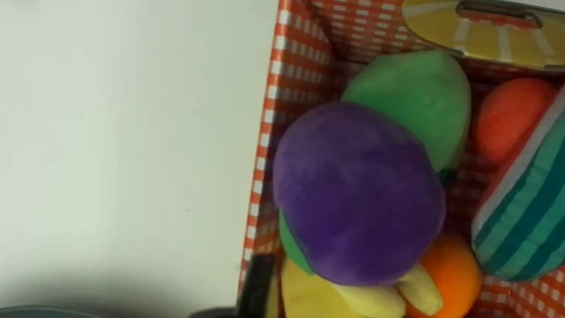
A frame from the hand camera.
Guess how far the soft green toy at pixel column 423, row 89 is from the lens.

266 mm or so.

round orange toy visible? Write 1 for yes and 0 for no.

1

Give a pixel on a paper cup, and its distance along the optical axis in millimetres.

I can't tell, because I don't see any paper cup.

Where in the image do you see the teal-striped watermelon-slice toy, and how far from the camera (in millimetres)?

column 563, row 176, 235 mm

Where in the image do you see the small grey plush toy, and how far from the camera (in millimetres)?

I don't see the small grey plush toy anywhere in the frame.

